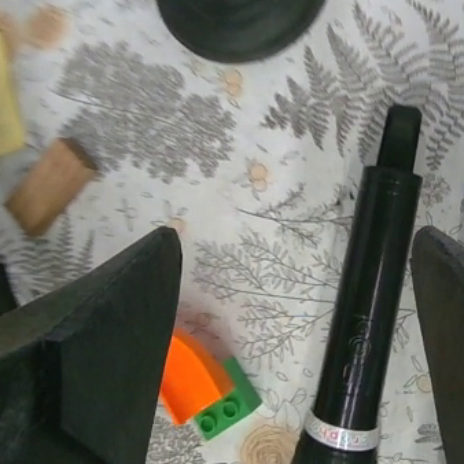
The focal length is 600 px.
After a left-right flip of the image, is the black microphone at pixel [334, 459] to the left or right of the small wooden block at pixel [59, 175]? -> left
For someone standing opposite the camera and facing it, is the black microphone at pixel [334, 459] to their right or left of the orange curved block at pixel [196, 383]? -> left
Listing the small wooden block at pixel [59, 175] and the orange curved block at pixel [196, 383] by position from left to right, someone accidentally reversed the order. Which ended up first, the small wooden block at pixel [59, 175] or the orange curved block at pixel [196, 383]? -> the orange curved block
